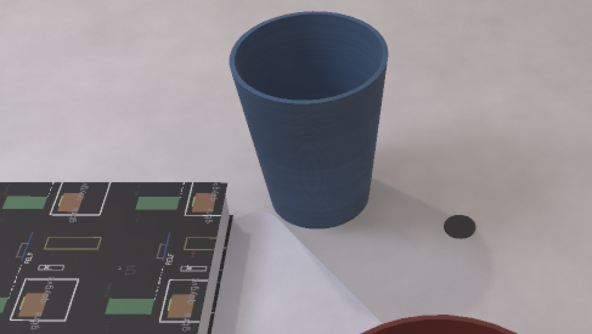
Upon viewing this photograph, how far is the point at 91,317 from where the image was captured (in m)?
0.52

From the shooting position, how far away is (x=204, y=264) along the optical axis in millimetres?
546

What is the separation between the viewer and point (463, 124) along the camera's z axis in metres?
0.67

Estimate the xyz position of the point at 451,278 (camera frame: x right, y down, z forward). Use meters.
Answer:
(0.090, 0.065, 0.562)

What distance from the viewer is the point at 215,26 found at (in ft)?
2.56

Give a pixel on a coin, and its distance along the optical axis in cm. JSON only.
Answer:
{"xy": [460, 226], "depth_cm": 59.1}

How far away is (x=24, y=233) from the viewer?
0.58 metres

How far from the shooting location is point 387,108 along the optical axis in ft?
2.25

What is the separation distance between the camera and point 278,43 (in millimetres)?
592

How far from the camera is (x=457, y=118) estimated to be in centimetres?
67.2

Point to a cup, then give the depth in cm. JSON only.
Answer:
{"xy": [313, 135], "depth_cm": 53.9}

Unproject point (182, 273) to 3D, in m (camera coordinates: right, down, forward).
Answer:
(-0.062, 0.059, 0.542)

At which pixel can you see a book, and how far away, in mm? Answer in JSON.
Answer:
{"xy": [44, 286], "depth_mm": 543}
